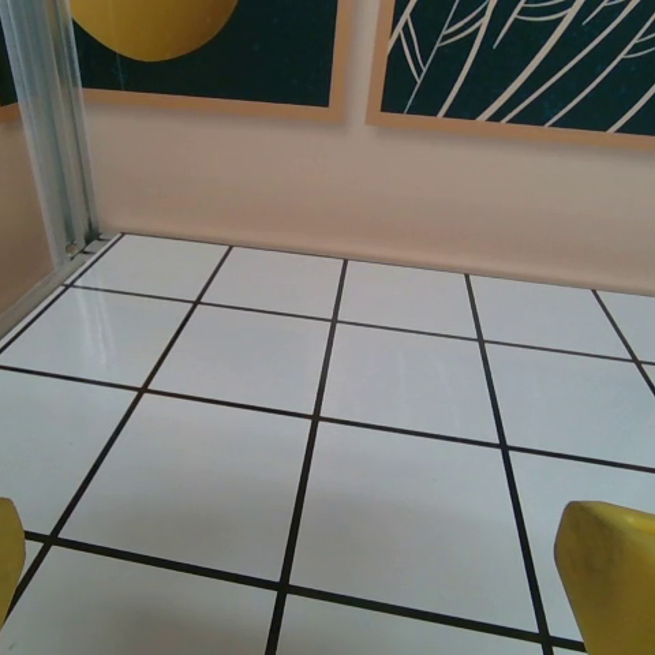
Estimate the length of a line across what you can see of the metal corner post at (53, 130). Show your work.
True span ≈ 5.1 cm
Endpoints: (26, 136), (84, 125)
Apparent span = √((84 − 26)² + (136 − 125)²) = 59 px
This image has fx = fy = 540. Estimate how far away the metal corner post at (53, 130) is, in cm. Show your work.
Depth = focal length × true span / apparent span = 540 × 5.1 / 59 = 46.7 cm
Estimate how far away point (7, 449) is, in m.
0.27
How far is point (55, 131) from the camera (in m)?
0.47
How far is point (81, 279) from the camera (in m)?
0.41
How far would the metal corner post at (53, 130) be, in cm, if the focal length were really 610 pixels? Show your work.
Depth = focal length × true span / apparent span = 610 × 5.1 / 59 = 52.7 cm
